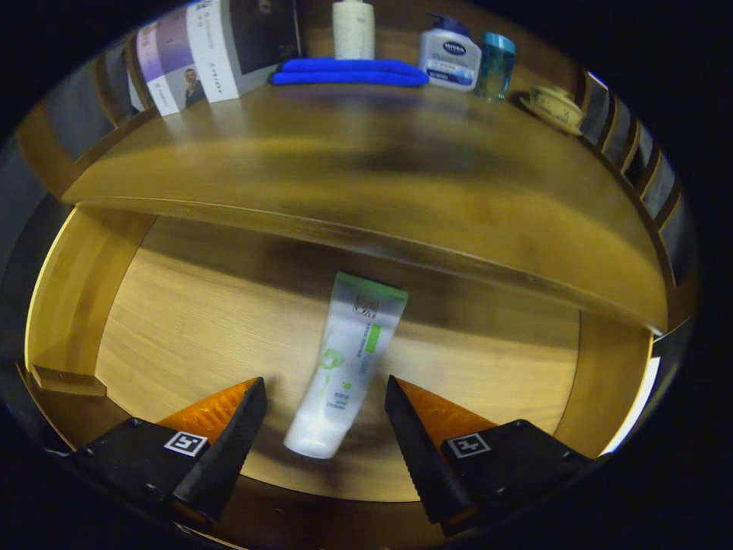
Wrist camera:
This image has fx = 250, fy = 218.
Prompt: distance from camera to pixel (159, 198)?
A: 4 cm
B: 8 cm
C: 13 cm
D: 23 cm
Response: B: 8 cm

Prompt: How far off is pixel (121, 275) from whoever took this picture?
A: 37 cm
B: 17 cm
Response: B: 17 cm

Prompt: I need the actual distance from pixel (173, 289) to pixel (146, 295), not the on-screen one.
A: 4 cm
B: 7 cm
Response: A: 4 cm

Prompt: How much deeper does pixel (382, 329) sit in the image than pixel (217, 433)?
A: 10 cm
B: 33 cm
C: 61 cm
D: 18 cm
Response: A: 10 cm

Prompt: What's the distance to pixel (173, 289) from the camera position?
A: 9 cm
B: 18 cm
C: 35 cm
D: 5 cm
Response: B: 18 cm

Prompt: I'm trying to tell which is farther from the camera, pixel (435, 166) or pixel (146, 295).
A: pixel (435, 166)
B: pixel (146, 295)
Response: B: pixel (146, 295)

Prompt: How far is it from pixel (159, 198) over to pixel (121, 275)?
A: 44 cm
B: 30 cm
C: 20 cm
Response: C: 20 cm

